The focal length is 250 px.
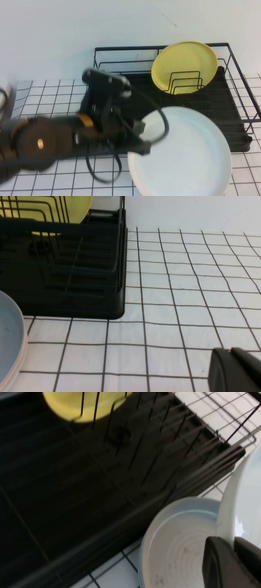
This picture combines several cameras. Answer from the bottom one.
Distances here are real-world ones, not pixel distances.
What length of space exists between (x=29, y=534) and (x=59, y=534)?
36 millimetres

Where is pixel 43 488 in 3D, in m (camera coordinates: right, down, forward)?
(-0.123, -0.006, 0.347)

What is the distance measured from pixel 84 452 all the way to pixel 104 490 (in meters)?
0.079

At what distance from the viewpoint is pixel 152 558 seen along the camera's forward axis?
1.019 feet

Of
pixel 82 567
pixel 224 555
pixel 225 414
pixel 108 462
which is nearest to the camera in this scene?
pixel 224 555

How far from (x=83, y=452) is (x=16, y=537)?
0.537 ft

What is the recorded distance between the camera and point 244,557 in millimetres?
96

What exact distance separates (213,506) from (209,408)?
0.880ft

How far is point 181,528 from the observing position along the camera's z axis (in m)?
0.346

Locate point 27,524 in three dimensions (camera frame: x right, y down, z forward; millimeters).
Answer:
(-129, 40, 311)

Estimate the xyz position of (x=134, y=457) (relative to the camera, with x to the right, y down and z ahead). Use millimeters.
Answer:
(5, -56, 401)

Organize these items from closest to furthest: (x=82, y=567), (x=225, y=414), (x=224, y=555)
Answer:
(x=224, y=555)
(x=82, y=567)
(x=225, y=414)

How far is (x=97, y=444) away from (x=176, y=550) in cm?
20.9

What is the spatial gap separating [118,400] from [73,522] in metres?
0.214

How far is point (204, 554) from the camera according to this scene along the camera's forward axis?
0.120 meters

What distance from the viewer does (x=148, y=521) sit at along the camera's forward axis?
33.3cm

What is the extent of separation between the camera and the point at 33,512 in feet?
1.050

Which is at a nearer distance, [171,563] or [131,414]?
[171,563]

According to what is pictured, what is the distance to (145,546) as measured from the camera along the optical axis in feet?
0.996

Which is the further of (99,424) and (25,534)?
(99,424)

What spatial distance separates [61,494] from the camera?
1.131ft

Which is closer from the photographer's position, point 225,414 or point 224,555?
point 224,555

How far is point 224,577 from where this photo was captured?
0.265 feet
